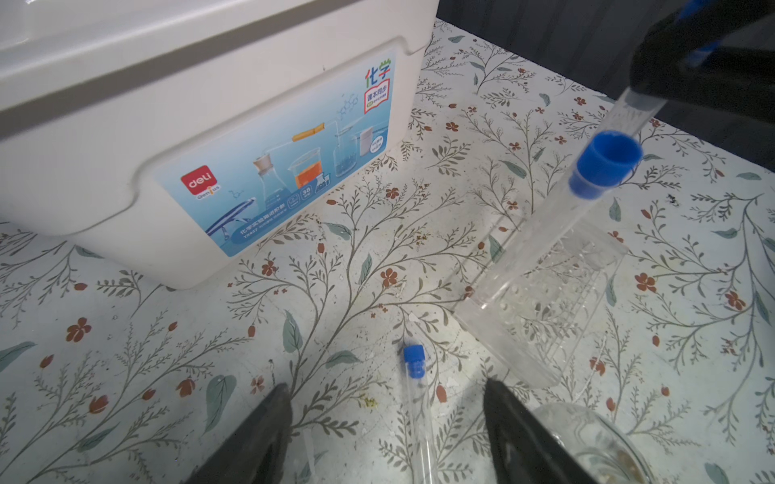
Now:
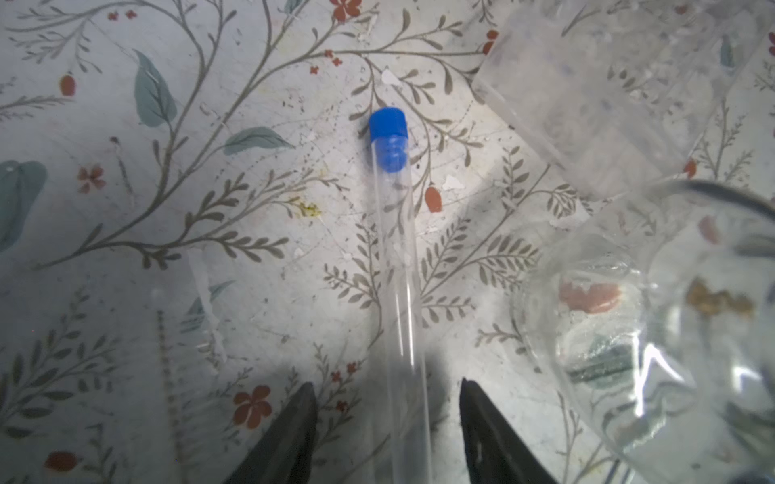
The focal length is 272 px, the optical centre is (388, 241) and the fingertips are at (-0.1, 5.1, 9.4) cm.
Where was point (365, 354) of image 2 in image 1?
out of view
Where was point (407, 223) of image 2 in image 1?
[426, 410]
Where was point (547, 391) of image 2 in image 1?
out of view
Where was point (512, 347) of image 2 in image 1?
out of view
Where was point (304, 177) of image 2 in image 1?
[368, 380]
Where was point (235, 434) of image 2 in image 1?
out of view
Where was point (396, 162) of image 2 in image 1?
[419, 375]
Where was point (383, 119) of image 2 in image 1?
[411, 352]
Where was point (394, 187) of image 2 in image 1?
[418, 386]
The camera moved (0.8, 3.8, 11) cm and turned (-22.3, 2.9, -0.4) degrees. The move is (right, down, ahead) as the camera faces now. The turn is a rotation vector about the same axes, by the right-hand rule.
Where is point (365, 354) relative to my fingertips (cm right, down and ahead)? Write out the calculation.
In image 1: out of view, so can't triangulate
Depth ≈ 10.6 cm
Right of the camera ≈ -0.9 cm
Down from the camera ≈ 4.1 cm
Offset = (right, down, depth) − fingertips = (-0.9, 4.1, 10.6) − (-0.1, 5.1, 9.4) = (-0.8, -1.0, 1.2) cm
Is that point where the fingertips would close? no
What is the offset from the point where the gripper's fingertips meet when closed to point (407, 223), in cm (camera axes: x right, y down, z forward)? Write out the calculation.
In image 1: (426, 410)
Lens distortion: small, but non-square pixels can throw off triangulation
Depth ≈ 11.3 cm
Right of the camera = (x − centre x) × depth / focal length = (407 − 388) × 11.3 / 272 = 0.8 cm
Down from the camera = (y − centre y) × depth / focal length = (223 − 241) × 11.3 / 272 = -0.7 cm
Offset = (right, down, depth) − fingertips = (0.8, -0.7, 11.3) − (-0.1, 5.1, 9.4) = (0.9, -5.8, 1.9) cm
Is that point where the fingertips would close? no
